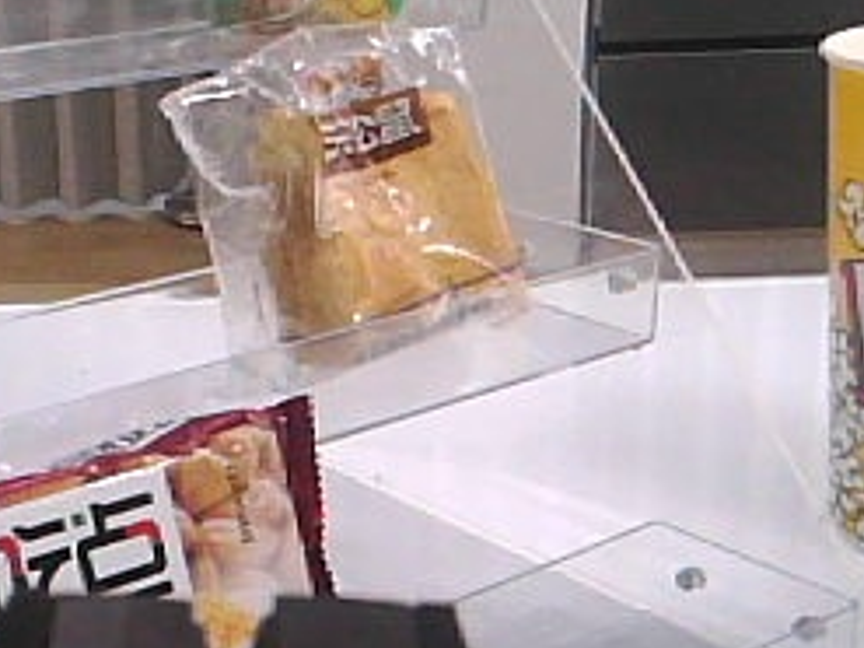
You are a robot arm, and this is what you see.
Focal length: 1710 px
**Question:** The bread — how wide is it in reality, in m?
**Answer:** 0.092 m

